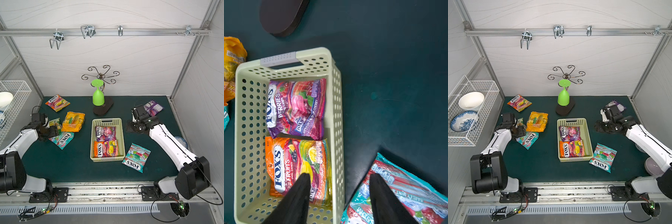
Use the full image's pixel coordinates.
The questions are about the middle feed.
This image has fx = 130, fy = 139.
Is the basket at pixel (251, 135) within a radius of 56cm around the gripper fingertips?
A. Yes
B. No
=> A
